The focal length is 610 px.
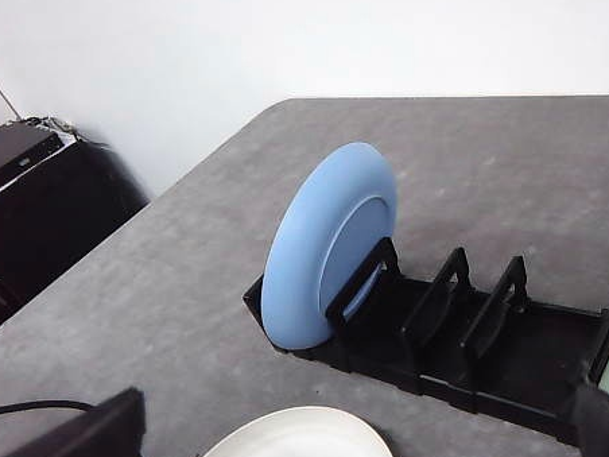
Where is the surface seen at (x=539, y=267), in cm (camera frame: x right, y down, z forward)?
(22.7, 3.7, 57.0)

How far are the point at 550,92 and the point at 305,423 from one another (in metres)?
0.565

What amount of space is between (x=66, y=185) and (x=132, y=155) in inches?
7.93

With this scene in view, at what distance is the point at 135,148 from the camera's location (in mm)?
1714

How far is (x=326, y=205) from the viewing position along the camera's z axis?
0.481 metres

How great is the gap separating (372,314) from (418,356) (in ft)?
0.305

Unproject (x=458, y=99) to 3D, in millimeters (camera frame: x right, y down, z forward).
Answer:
(229, -192, 900)

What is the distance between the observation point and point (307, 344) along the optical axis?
538mm

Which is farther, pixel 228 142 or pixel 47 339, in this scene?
pixel 228 142

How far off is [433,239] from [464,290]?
127 millimetres

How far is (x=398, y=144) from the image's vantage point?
86.8 cm

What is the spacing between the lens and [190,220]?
3.063ft

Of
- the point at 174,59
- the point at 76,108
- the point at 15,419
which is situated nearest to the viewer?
the point at 15,419

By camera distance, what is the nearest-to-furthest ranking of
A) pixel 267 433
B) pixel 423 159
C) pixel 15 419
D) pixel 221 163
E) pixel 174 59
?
pixel 267 433 < pixel 15 419 < pixel 423 159 < pixel 221 163 < pixel 174 59

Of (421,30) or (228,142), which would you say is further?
(228,142)

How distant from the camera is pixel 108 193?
1.880 m

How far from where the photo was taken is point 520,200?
0.659m

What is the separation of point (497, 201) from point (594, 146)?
131 millimetres

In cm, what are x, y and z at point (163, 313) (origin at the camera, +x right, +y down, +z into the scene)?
(-17.2, 10.5, 76.6)

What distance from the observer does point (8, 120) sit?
2.185 metres

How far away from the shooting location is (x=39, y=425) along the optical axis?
688 mm

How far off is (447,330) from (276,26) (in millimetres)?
702

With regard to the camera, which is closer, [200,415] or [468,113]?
[200,415]
